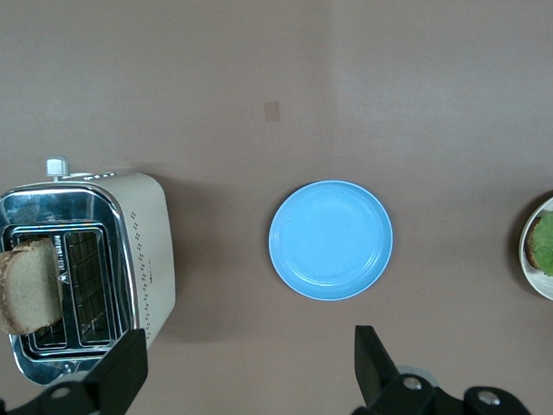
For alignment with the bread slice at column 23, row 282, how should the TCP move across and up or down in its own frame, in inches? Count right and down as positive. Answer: [-10.3, 1.7]
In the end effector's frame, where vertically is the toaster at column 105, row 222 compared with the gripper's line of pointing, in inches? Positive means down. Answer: -0.7
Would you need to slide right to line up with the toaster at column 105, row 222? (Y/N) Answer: N.
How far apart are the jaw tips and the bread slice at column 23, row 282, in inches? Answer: 13.2
